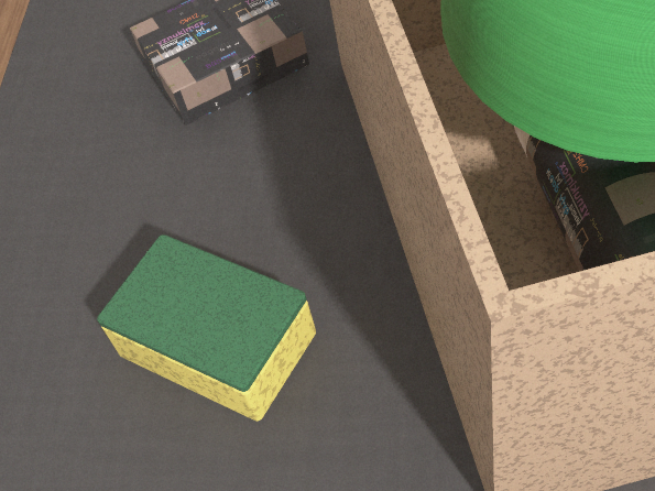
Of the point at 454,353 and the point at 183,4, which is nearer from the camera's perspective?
the point at 454,353

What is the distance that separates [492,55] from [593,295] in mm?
140

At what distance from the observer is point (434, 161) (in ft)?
1.113

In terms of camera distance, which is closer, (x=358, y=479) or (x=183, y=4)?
(x=358, y=479)

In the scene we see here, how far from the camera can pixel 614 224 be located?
445mm

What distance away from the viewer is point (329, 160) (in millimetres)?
571

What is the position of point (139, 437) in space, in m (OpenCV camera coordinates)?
(-0.091, 0.093, 0.486)

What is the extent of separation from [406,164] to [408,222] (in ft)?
0.192

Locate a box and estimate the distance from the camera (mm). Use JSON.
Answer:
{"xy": [219, 48], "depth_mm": 596}

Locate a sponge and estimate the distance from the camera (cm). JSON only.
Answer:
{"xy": [209, 325], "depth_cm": 47.3}

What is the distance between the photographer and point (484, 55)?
1.346 ft

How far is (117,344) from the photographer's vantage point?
49.7 centimetres

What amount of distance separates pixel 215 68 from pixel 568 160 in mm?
222

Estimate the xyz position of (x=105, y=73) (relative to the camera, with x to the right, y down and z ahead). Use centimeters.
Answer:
(-14.2, -11.0, 64.1)

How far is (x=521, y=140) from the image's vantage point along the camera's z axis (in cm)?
51.7

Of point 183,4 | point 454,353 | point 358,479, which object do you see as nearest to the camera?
point 454,353

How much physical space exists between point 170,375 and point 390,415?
111mm

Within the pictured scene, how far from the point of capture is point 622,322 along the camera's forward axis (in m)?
0.319

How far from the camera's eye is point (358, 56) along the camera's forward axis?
49.3 centimetres
